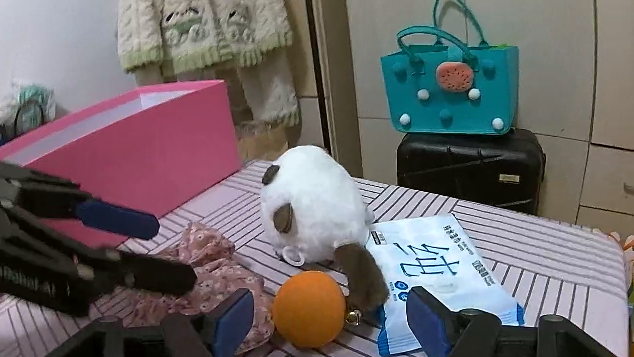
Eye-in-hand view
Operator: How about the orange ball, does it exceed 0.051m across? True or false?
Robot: False
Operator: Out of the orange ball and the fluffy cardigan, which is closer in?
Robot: orange ball
